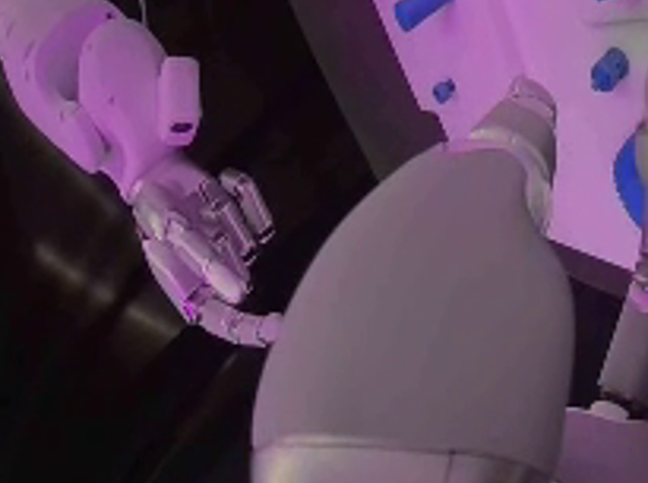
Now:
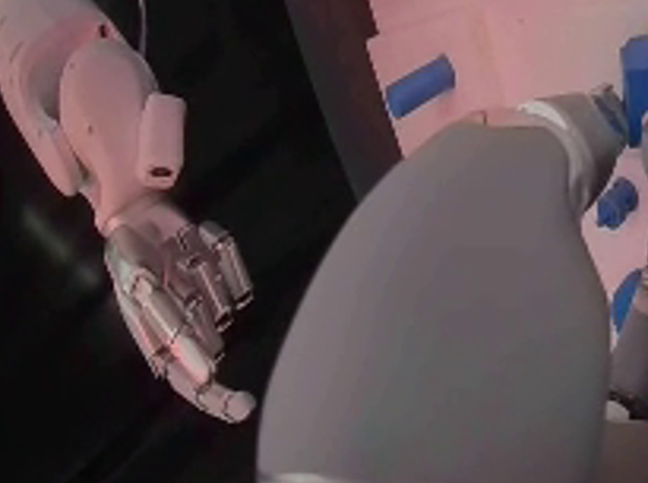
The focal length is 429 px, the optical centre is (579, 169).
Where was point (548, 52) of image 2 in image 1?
out of view
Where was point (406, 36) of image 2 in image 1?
out of view
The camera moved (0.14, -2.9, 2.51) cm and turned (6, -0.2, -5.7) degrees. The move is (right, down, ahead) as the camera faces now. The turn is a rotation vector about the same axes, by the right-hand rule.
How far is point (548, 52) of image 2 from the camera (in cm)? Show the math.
Same point in image 1: out of view, so can't triangulate
Depth ≈ 18.6 cm
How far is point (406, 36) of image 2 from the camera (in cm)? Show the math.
Same point in image 1: out of view, so can't triangulate
Depth ≈ 24.5 cm
